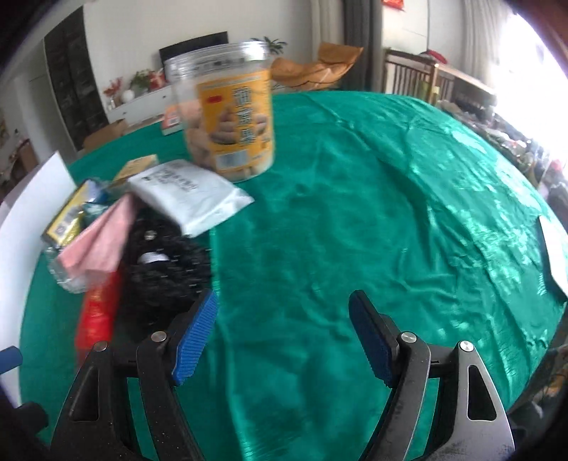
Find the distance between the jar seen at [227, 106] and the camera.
Roughly 7.0 inches from the viewpoint.

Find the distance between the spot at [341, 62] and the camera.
Roughly 65.7 inches from the viewpoint.

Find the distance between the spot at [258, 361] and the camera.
Roughly 5.1 inches from the viewpoint.

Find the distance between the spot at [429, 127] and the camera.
Roughly 14.5 inches from the viewpoint.

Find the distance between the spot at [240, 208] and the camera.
Roughly 8.7 inches from the viewpoint.

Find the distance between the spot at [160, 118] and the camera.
Roughly 85.1 inches from the viewpoint.

